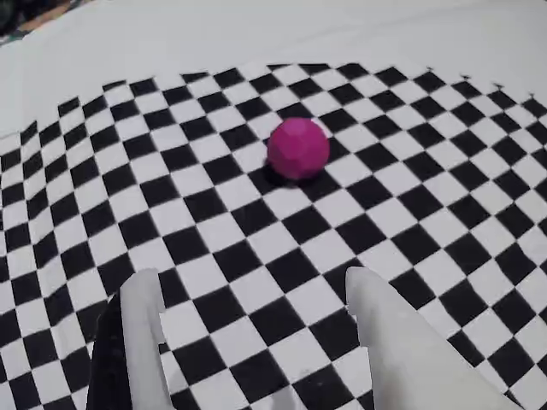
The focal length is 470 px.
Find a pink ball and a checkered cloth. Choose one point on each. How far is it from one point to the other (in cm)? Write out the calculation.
Pink ball: pixel (298, 149), depth: about 24.0 cm
Checkered cloth: pixel (214, 231), depth: about 24.0 cm
Difference across the image: about 6.1 cm
Depth difference = 24.0 - 24.0 = 0.0 cm
Distance = sqrt(difference across the image^2 + depth difference^2) = sqrt(6.1^2 + 0.0^2) = 6.1 cm
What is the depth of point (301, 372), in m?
0.191
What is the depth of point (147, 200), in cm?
24.9
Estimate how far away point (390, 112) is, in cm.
30.0
